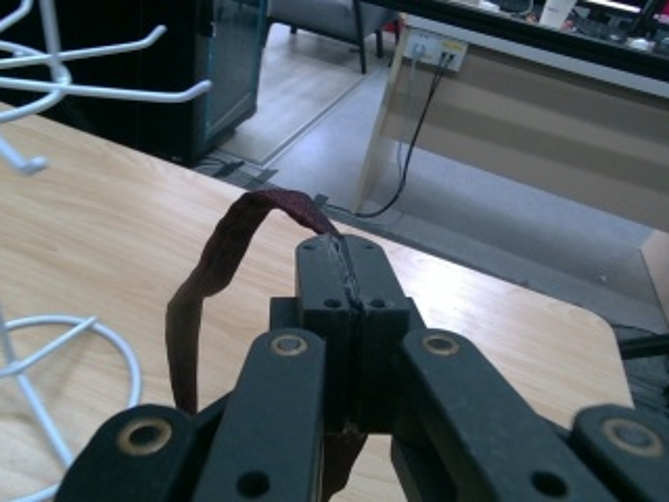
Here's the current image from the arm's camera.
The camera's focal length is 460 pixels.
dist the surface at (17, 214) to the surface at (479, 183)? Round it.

Approximately 2.1 meters.

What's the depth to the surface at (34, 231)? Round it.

Approximately 0.4 meters.

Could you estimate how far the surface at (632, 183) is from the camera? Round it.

Approximately 1.4 meters.

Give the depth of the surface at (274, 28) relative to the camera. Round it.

Approximately 3.8 meters.

